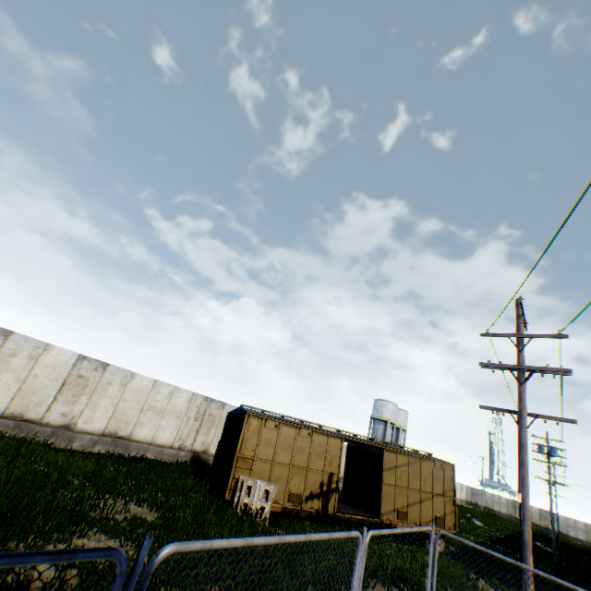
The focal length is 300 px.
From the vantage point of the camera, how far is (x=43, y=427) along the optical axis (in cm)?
1181

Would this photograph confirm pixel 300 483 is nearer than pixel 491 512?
Yes

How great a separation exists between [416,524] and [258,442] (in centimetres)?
944

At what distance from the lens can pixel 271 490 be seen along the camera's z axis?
38.9 ft

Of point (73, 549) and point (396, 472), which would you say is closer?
point (73, 549)

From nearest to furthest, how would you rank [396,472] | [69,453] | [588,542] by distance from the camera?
[69,453] → [396,472] → [588,542]

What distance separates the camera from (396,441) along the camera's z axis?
53.6 meters

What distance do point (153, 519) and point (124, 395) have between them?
6.96 m

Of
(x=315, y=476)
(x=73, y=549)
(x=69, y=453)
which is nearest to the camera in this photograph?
(x=73, y=549)

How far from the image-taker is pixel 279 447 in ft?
42.7

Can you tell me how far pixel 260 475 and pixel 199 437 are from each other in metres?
6.22

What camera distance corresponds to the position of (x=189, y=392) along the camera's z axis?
16656mm

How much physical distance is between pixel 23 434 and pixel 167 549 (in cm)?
1351

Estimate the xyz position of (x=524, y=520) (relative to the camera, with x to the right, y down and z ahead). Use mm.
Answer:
(6064, 5966, 7840)

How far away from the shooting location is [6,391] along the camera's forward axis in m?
11.1

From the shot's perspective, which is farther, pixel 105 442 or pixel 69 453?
pixel 105 442

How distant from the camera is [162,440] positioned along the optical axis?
50.3 ft

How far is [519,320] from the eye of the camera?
10.2m

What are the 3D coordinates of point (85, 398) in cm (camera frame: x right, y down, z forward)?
(-920, 451, 1295)

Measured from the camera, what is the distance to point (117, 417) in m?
13.9

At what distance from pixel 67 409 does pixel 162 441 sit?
4.87 meters

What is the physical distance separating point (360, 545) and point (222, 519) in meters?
7.20

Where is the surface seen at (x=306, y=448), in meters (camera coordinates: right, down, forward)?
(0.49, 6.99, 13.52)
